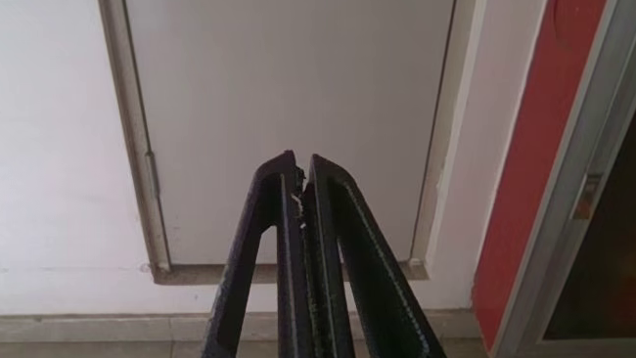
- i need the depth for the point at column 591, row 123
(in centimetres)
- ~88 centimetres
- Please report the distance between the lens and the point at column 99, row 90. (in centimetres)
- ~101 centimetres
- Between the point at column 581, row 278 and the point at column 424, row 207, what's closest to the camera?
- the point at column 581, row 278
